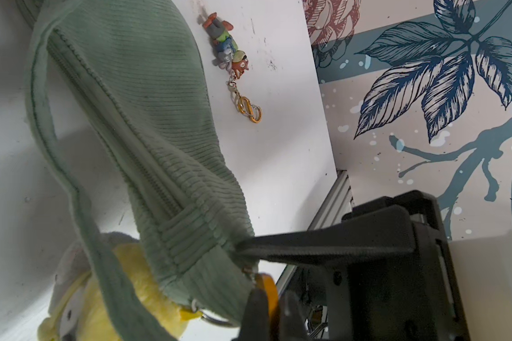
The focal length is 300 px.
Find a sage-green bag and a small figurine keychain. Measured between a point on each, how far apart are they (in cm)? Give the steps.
Sage-green bag: pixel (117, 40), depth ≈ 21.8 cm
Small figurine keychain: pixel (231, 56), depth ≈ 37.3 cm
Offset across the image ≈ 6.5 cm
Depth offset = 37.3 - 21.8 = 15.5 cm
Distance = √(offset across the image² + depth offset²) = √(6.5² + 15.5²) = 16.8 cm
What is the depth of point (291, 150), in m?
0.520
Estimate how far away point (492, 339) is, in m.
0.124
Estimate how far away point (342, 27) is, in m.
0.678
